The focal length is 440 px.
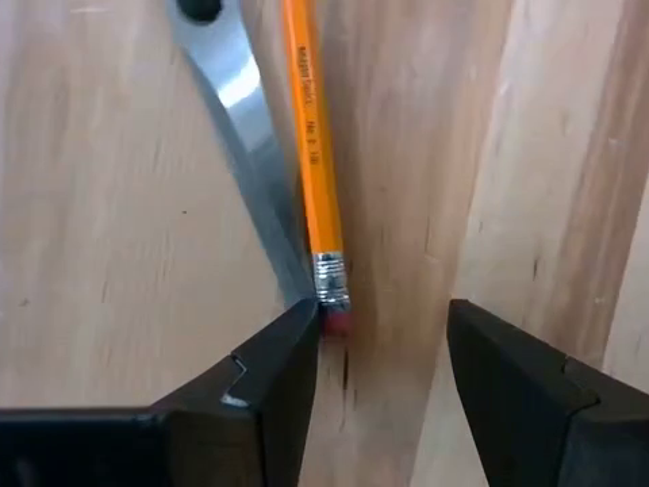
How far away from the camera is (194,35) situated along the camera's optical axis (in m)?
0.109

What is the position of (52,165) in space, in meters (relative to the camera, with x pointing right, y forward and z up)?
(-0.069, 0.115, 0.020)

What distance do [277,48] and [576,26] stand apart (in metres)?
0.077

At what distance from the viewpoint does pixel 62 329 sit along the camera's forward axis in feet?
0.395

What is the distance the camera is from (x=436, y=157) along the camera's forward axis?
0.113 m

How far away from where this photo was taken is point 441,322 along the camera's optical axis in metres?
0.118

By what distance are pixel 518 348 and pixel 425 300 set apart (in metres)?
0.043

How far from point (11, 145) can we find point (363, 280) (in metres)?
0.096

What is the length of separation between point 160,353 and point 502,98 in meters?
0.113

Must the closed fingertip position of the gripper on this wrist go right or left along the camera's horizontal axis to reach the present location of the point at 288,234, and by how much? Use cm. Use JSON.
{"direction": "left", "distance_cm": 2.6}

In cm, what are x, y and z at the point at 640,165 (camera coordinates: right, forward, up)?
(8.5, 11.2, 2.1)

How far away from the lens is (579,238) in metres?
0.114

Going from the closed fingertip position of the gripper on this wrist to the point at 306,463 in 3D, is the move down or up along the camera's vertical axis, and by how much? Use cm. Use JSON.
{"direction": "down", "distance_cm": 4.2}

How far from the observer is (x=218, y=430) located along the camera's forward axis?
1.76 inches

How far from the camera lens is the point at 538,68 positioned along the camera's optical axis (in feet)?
0.359

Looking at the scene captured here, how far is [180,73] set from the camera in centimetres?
11.2

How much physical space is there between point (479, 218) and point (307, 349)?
0.059m

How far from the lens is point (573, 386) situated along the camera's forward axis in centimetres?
6.2

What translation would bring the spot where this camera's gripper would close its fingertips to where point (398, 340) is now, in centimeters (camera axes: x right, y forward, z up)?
(0.3, 1.0, -0.6)

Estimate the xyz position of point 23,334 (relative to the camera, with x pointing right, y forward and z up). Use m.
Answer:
(-0.080, 0.121, -0.024)

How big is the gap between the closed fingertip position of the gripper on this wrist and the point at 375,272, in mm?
15

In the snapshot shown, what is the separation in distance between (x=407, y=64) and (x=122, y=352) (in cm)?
10.7
